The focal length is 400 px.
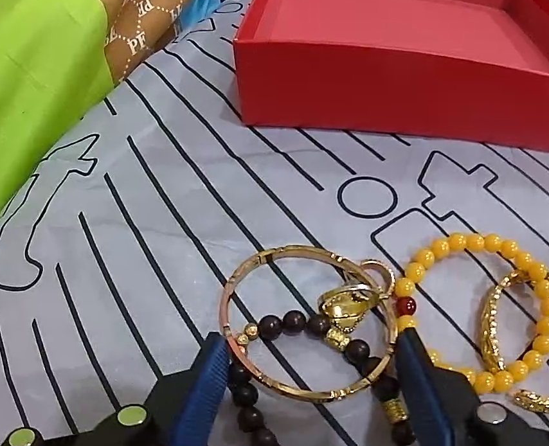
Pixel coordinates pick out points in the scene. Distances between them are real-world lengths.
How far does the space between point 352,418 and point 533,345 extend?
71mm

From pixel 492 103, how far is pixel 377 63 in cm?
6.1

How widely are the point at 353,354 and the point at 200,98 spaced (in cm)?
16.0

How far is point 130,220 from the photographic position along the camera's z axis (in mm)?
162

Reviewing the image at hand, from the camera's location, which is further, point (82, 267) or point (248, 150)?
point (248, 150)

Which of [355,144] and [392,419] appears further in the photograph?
[355,144]

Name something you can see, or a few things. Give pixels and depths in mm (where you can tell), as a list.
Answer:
- small gold ring (348, 302)
- plain gold bangle (310, 324)
- open red box (431, 99): 170 mm
- yellow bead bracelet (476, 305)
- striped bed cover (104, 267): 148 mm

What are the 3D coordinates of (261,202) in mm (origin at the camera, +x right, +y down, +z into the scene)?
(-5, -9, 166)

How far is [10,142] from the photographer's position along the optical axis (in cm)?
18.0

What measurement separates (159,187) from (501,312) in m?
0.153

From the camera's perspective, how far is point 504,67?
0.147m

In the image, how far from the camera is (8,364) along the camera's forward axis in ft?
0.401

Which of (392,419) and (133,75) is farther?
(133,75)

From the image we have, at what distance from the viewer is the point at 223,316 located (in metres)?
0.134

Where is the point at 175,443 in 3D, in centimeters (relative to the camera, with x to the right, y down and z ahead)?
(-2.1, 4.4, 7.0)

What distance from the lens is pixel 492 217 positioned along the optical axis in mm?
156

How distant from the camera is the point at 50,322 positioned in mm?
134

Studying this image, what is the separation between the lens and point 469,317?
0.130 m
